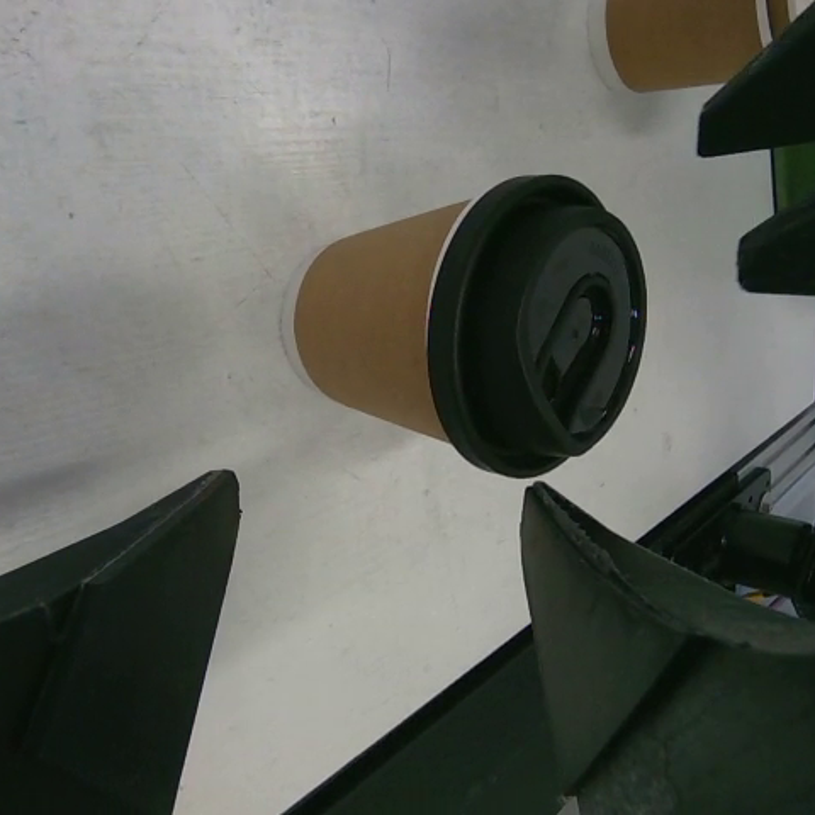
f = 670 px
[request] Is the gripper pointing at the black lid tightly enough, meaning within 1.6 cm? Reply YES or NO.
[reply] NO
[request] How far are the tips of the gripper jaws from the takeout coffee cup located at (476, 323)?
[reply] roughly 5.3 cm
[request] How far does the TCP still need to travel forward to reach the level of the black lid?
[reply] I'd say 4.6 cm.
